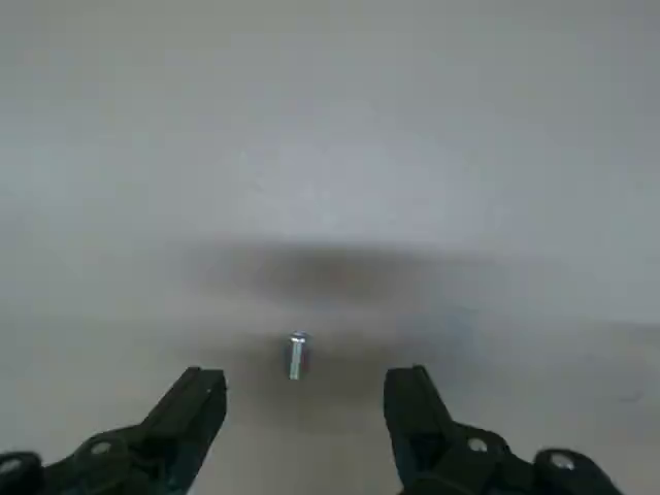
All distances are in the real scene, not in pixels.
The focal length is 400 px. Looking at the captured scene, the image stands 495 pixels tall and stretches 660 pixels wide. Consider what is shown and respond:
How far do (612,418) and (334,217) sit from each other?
211 mm

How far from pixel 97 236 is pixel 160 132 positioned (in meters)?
0.076

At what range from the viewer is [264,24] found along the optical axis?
0.240 metres

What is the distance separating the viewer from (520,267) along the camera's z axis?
0.241 m

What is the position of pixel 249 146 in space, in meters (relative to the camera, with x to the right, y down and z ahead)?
(-0.051, -0.064, 0.243)

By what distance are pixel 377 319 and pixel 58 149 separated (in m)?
0.226

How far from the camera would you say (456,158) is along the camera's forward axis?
0.240 m

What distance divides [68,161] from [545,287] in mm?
305

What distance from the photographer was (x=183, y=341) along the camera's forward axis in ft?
0.820

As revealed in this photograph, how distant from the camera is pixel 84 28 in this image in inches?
9.57

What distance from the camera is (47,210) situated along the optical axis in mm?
249

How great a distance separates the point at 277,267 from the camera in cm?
24.6

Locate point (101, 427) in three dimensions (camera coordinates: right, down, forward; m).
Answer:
(-0.149, 0.113, 0.254)

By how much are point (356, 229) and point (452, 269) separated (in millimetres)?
63

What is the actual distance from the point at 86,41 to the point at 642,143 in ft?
1.126

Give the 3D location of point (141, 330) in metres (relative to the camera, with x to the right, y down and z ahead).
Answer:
(-0.121, 0.050, 0.250)

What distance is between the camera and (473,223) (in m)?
0.241

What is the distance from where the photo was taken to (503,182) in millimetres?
239
